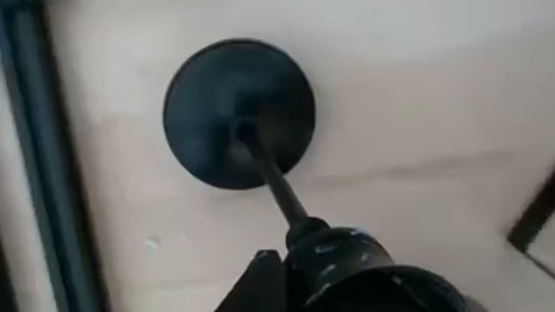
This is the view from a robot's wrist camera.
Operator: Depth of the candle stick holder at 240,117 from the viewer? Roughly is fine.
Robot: 220 millimetres
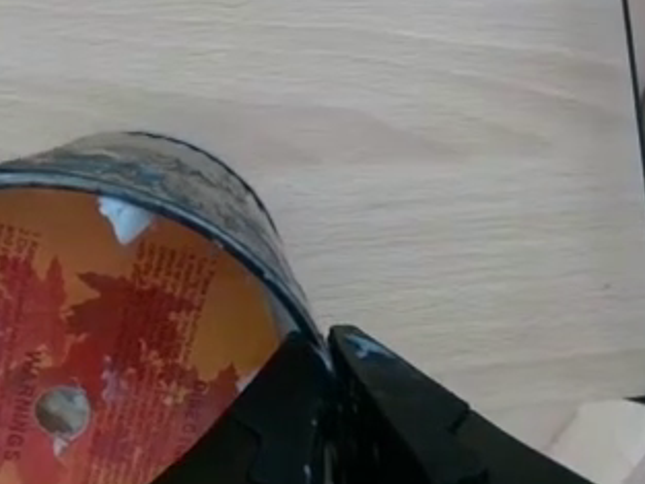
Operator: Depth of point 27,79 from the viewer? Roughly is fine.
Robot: 168 millimetres
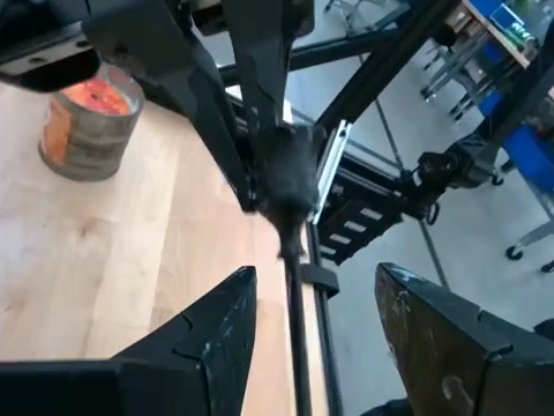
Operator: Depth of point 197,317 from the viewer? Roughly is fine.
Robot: 73 millimetres
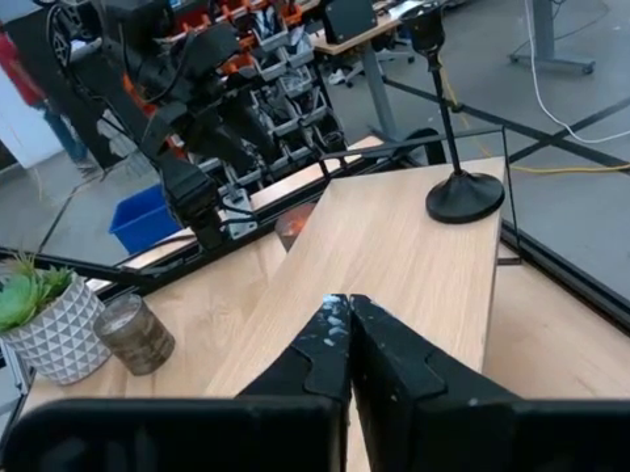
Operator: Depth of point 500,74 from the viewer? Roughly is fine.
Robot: 3359 millimetres
